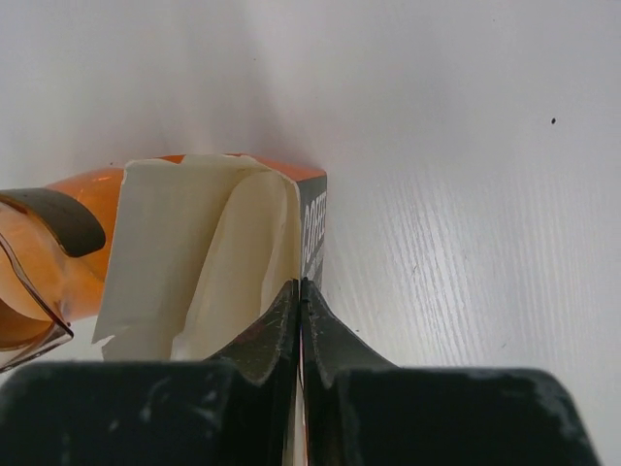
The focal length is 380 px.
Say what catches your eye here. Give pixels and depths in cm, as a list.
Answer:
- coffee filter (195,244): 15.9 cm

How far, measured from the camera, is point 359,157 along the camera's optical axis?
236 mm

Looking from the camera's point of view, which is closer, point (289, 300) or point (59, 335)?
point (289, 300)

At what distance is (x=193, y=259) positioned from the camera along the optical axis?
16.0 centimetres

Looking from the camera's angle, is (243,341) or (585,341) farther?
(585,341)

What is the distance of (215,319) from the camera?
6.37 inches

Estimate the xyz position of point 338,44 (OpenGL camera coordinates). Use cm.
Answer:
(1.7, 11.5, -22.6)

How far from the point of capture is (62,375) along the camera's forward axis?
0.107 ft

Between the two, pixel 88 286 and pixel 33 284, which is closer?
pixel 33 284

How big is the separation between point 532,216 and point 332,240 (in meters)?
0.126

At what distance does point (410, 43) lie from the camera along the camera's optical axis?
0.224 m

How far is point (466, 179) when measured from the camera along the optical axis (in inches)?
9.25

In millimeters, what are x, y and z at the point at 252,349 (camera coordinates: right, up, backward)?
(-12, -24, -81)

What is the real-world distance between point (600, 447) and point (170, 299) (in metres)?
0.302

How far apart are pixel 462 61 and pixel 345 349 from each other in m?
0.209

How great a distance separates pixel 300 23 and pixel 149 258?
167 millimetres

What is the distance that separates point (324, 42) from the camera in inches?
8.90

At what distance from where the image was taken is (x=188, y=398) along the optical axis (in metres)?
0.031
